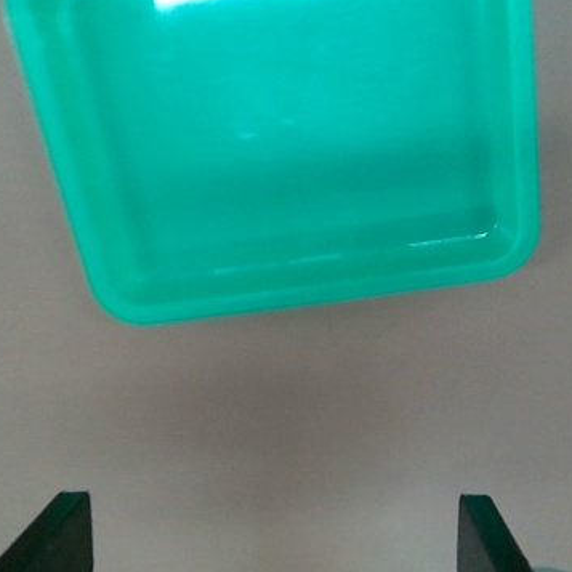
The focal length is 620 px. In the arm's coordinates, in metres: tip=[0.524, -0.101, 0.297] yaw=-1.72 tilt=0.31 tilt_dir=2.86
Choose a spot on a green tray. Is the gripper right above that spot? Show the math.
Green tray: pixel (279, 302)
Where the gripper would land: (317, 190)
Gap right in the picture ≈ -0.028 m
Gap up in the picture ≈ -0.074 m
Picture right, in the arm's axes = (cos(yaw), sin(yaw)) = (cos(-1.72), sin(-1.72)) = (-0.149, -0.989)
Picture up, in the arm's axes = (-sin(yaw), cos(yaw)) = (0.989, -0.149)
Move = gap right × picture right + gap up × picture up = -0.028 × (-0.149, -0.989) + (-0.074) × (0.989, -0.149) = (-0.069, 0.039) m
Goal = tip + move = (0.524, -0.101) + (-0.069, 0.039) = (0.455, -0.062) m
Distance to move = √((-0.069)² + 0.039²) = 0.079 m
Lined up (within 0.02 m)? 0.079 ≥ 0.02, so no
